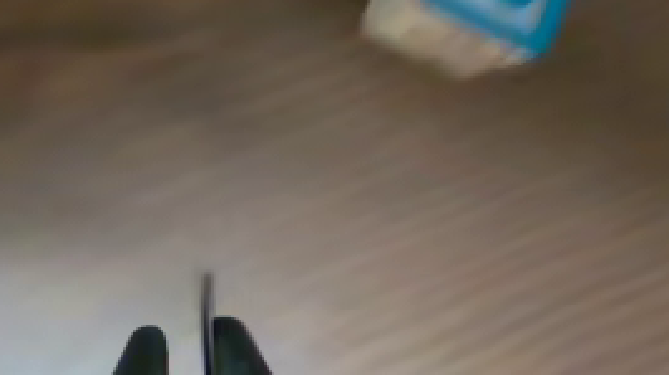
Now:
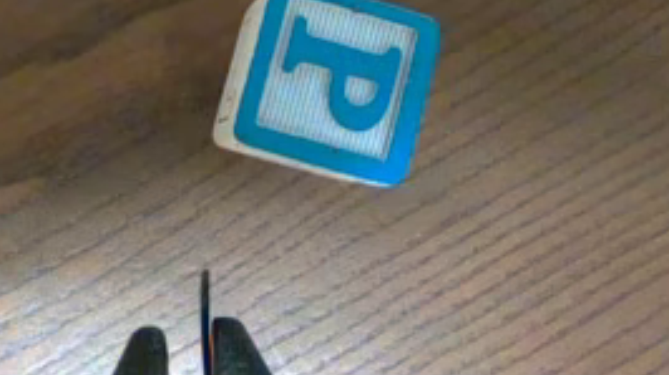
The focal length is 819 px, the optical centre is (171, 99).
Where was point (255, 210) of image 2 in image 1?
[390, 86]
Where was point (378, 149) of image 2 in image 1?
[528, 25]
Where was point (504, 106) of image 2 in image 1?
[596, 35]
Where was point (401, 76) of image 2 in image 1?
out of view
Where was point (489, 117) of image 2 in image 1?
[584, 41]
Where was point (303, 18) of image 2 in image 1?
out of view
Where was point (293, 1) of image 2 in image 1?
out of view
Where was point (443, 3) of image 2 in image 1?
out of view
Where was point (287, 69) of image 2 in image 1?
out of view
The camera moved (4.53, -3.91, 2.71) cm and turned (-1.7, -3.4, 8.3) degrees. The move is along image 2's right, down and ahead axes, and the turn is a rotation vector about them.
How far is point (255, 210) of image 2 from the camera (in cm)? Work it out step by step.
In image 1: (390, 86)
Lens distortion: small
Without the rotation = (390, 86) rotated by (1.7, 3.4, -8.3) degrees = (437, 26)
Shift in y = 26 - 210 = -184 px
Pixels from centre = 26 - 99 = -73 px
Depth = (focal length * move down - pixels from centre * move ahead) / shift = (819 * (-3.91) - (-73) * 2.71) / (-184) = (-3202.29 - (-197.83)) / (-184) = -3004.46 / (-184) = 16.3 cm
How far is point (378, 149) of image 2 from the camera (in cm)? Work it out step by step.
In image 1: (528, 25)
Lens distortion: small
Without the rotation = (528, 25) rotated by (1.7, 3.4, -8.3) degrees = (572, -58)
Shift in y = -58 - 149 = -207 px
Pixels from centre = -58 - 99 = -157 px
Depth = (focal length * move down - pixels from centre * move ahead) / shift = (819 * (-3.91) - (-157) * 2.71) / (-207) = (-3202.29 - (-425.47)) / (-207) = -2776.82 / (-207) = 13.4 cm
